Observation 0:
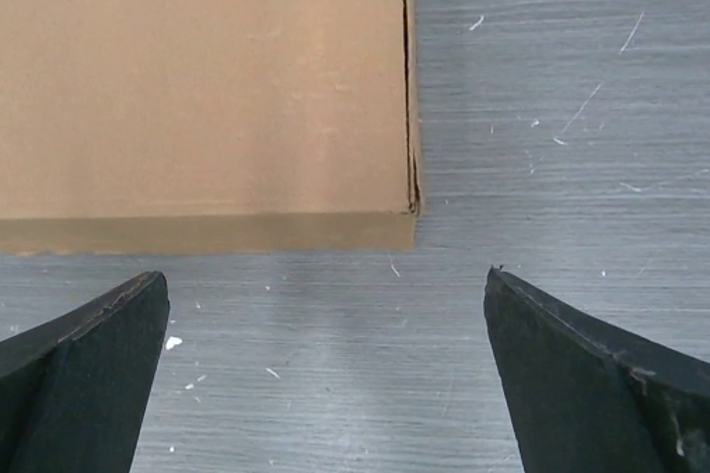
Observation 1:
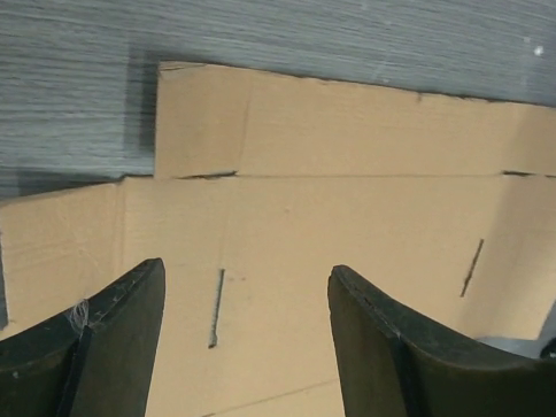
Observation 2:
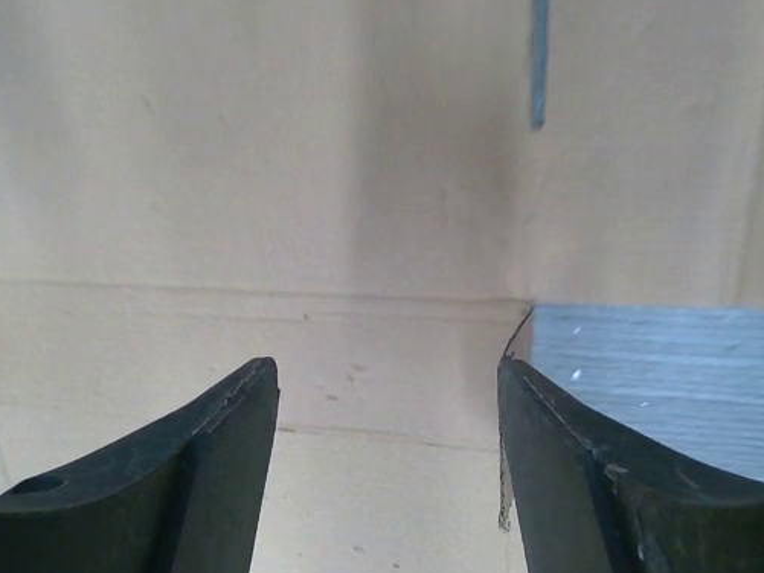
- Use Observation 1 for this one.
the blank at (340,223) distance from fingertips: 7.0 inches
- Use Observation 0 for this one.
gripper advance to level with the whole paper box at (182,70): 6.4 inches
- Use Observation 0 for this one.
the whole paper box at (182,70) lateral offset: left by 3.0 inches
